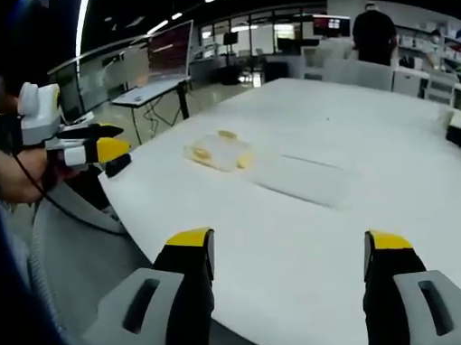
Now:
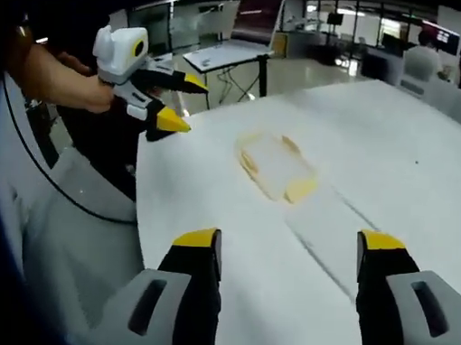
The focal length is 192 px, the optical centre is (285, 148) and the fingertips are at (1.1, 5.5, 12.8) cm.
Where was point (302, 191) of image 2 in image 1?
[248, 159]
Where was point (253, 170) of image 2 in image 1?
[206, 158]
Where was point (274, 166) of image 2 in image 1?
[220, 152]
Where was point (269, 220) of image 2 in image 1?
[233, 183]
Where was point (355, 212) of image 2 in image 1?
[296, 159]
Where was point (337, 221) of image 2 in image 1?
[286, 167]
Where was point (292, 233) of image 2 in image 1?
[254, 184]
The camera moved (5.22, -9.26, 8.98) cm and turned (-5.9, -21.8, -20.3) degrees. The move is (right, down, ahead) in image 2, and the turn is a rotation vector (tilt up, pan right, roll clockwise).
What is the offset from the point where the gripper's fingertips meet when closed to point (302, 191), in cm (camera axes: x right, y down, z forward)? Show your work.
Same point in image 1: (248, 159)
Lens distortion: small
Without the rotation = (248, 159) rotated by (5.9, 21.8, 20.3) degrees = (322, 139)
Shift in y = 139 - 191 = -52 px
Pixels from centre = 139 - 148 = -9 px
Depth = (focal length · move down - pixels from centre · move ahead) / shift = (192 · (-9.26) - (-9) · 8.98) / (-52) = (-1777.92 - (-80.82)) / (-52) = -1697.1 / (-52) = 32.6 cm
Right of the camera ≈ 2.8 cm
Down from the camera ≈ 7.5 cm
From the fingertips = (right, down, depth) - fingertips = (2.8, 7.5, 32.6) - (1.1, 5.5, 12.8) = (1.7, 2.0, 19.8) cm
Would closing now pinch that exact spot? no
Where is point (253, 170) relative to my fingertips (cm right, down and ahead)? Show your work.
Same point in image 1: (206, 158)
Lens distortion: small
Without the rotation = (206, 158) rotated by (5.9, 21.8, 20.3) degrees = (286, 125)
Shift in y = 125 - 170 = -45 px
Pixels from centre = 125 - 148 = -23 px
Depth = (focal length · move down - pixels from centre · move ahead) / shift = (192 · (-9.26) - (-23) · 8.98) / (-45) = (-1777.92 - (-206.54)) / (-45) = -1571.38 / (-45) = 34.9 cm
Right of the camera ≈ -6.0 cm
Down from the camera ≈ 4.0 cm
From the fingertips = (right, down, depth) - fingertips = (-6.0, 4.0, 34.9) - (1.1, 5.5, 12.8) = (-7.1, -1.5, 22.1) cm
Would closing now pinch that exact spot? no
